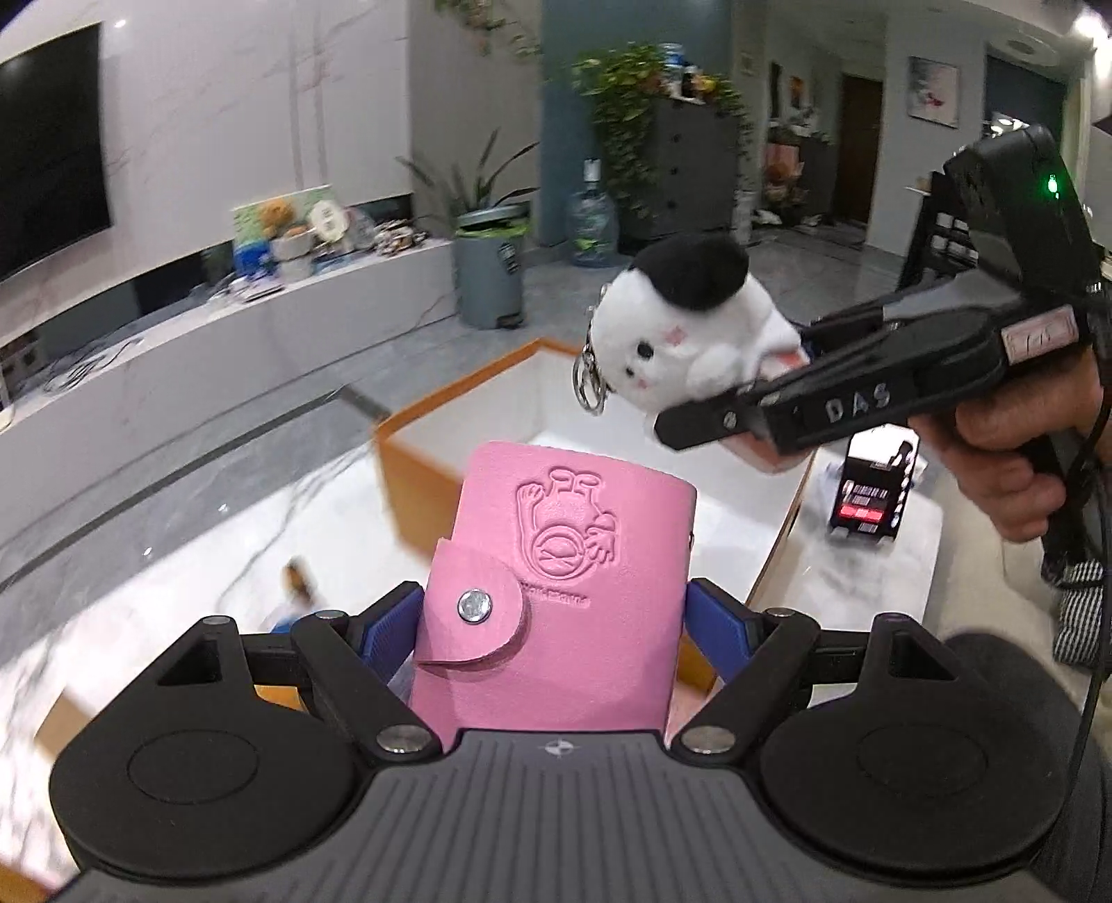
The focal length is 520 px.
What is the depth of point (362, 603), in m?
0.340
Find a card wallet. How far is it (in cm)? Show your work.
Pixel: (557, 591)
Opposite edges: (428, 584), (683, 623)
Size in the image = sqrt((683 - 428)^2 + (623 - 584)^2) = 258 px
Physical size ≈ 6.2 cm
Depth = focal length * physical size / size in the image = 520 * 6.2 / 258 = 12.5 cm
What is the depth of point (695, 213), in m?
2.827
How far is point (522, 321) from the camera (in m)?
1.857
